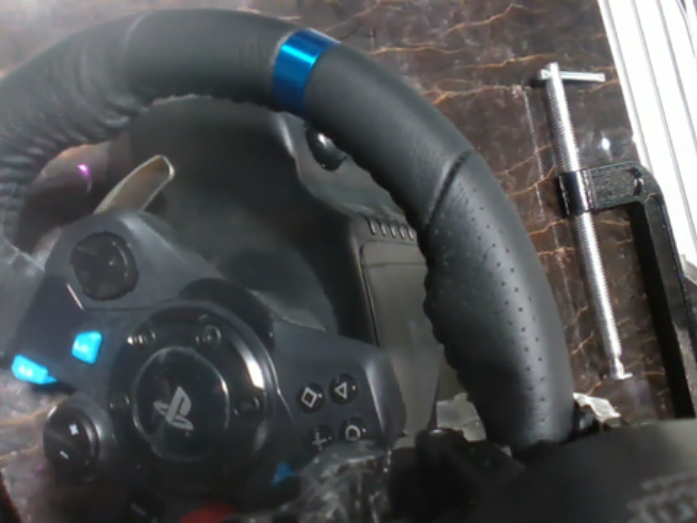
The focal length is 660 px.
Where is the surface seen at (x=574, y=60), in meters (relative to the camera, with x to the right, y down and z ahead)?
(0.213, -0.190, 0.610)

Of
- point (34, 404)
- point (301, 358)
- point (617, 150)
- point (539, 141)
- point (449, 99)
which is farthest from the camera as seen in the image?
point (617, 150)

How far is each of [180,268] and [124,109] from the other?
67 mm

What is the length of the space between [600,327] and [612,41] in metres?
0.29

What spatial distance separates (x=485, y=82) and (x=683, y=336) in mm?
306

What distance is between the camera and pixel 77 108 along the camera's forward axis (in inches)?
10.21

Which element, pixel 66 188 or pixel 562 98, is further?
pixel 562 98

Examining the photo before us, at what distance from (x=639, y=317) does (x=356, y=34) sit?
36.6 centimetres

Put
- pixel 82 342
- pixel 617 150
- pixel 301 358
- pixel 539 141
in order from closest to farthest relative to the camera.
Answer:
pixel 301 358, pixel 82 342, pixel 539 141, pixel 617 150

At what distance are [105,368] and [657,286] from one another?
1.712ft

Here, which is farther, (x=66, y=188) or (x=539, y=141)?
(x=539, y=141)

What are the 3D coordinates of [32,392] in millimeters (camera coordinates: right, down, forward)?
(-166, 70, 364)

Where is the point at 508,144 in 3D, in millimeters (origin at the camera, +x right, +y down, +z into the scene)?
(137, -100, 555)

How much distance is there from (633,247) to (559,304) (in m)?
0.12

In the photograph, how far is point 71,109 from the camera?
0.26 metres

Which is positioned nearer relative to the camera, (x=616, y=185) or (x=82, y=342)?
(x=82, y=342)

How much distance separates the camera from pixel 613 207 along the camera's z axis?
0.59 meters

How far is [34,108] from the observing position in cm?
26.1

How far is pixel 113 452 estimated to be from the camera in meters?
0.26

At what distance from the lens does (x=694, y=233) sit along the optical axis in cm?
66.6

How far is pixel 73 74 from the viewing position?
257 mm

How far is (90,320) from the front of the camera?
0.25 metres

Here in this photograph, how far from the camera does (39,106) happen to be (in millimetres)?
261
